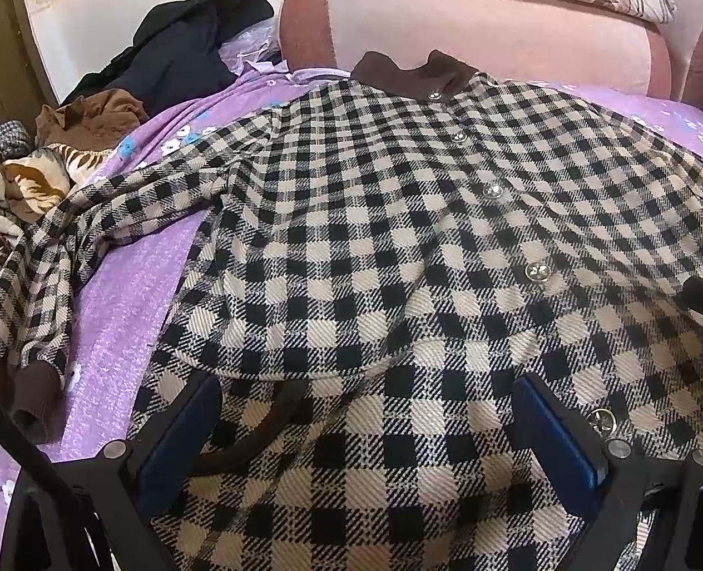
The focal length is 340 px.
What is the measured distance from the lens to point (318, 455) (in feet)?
0.364

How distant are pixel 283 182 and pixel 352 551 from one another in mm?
250

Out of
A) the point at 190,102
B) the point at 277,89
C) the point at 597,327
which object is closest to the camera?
the point at 597,327

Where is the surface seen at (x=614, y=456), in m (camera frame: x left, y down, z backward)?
(-0.062, 0.042, -0.056)

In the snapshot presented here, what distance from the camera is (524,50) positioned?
0.417 m

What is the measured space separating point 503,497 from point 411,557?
41mm

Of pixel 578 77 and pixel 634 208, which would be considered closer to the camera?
pixel 634 208

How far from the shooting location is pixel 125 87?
0.383m

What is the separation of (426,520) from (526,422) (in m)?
0.048

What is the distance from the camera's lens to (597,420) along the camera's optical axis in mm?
107

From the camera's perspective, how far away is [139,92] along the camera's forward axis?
39.1cm

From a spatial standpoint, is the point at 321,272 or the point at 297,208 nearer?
the point at 321,272

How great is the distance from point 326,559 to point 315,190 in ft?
0.763

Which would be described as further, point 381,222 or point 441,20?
point 441,20

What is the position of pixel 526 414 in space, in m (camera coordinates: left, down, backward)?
(-0.054, 0.041, -0.092)

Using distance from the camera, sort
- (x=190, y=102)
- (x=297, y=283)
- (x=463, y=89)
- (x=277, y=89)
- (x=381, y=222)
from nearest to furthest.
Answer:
(x=297, y=283), (x=381, y=222), (x=463, y=89), (x=190, y=102), (x=277, y=89)

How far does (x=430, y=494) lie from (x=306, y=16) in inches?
24.82

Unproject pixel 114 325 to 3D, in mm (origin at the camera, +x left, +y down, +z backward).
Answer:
(148, 26, -176)

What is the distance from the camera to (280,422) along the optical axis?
14.1cm

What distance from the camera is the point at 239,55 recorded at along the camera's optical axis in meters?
0.499

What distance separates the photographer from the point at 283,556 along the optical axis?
8.7 cm

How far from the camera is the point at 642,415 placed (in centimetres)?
10.0

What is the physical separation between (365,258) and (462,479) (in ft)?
0.412
